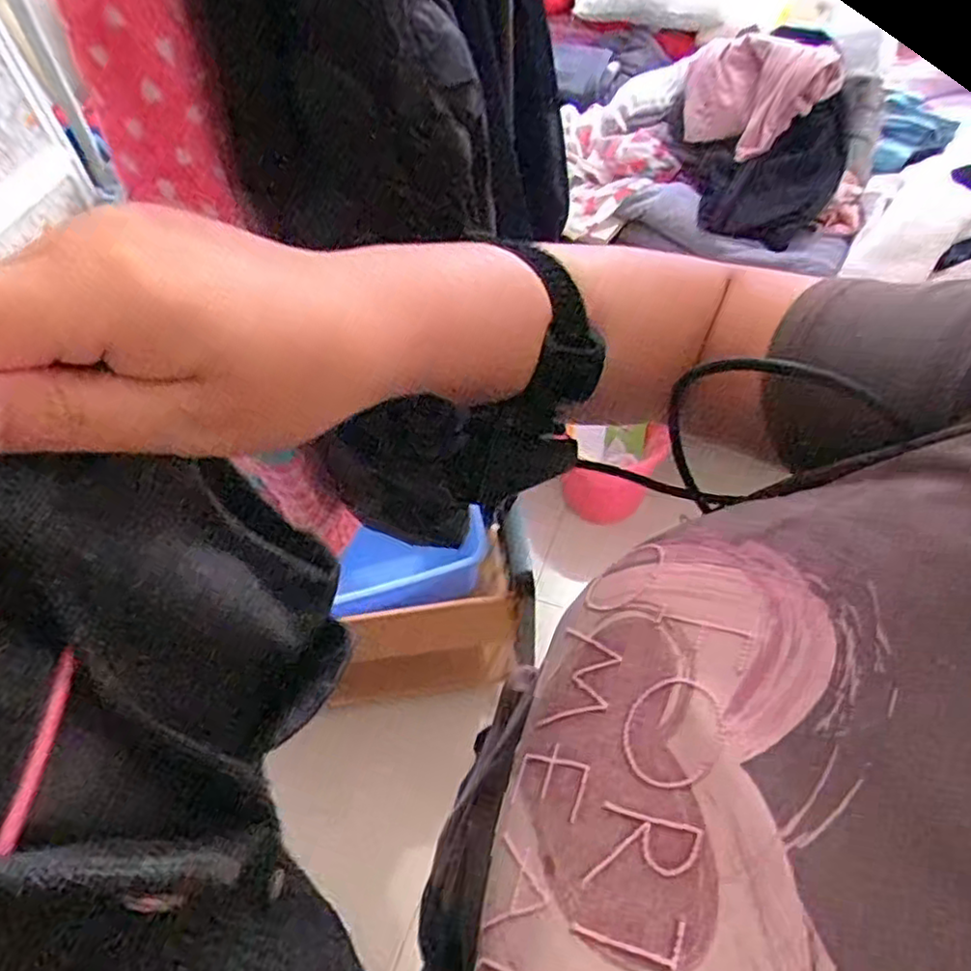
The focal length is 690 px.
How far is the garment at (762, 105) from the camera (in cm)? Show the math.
Edges: (683, 89), (841, 88)
True span: about 26.2 cm
Span in the image = sqrt((841 - 683)^2 + (89 - 88)^2) = 158 px
Distance from the camera = focal length * true span / span in the image = 690 * 26.2 / 158 = 114.4 cm
